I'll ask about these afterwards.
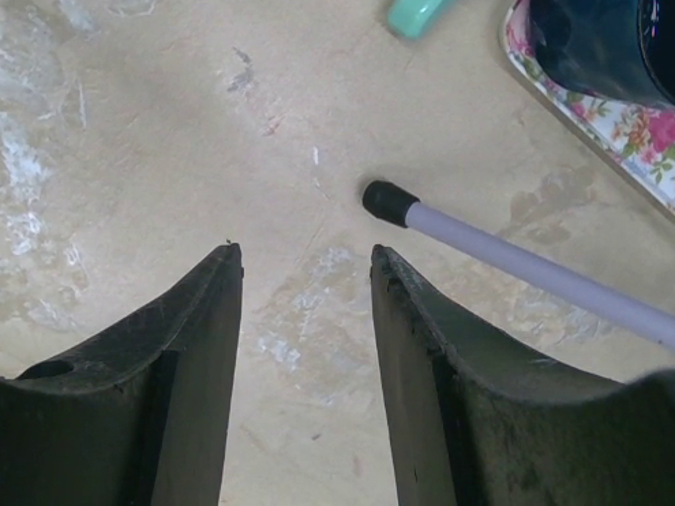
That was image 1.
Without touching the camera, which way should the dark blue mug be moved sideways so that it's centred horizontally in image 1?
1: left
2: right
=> 1: left
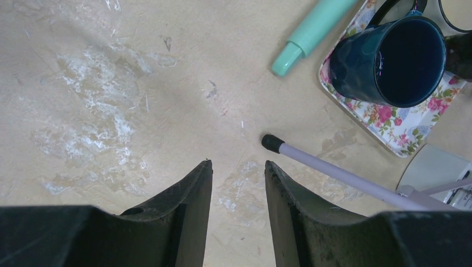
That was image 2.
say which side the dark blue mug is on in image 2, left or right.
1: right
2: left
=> 1: right
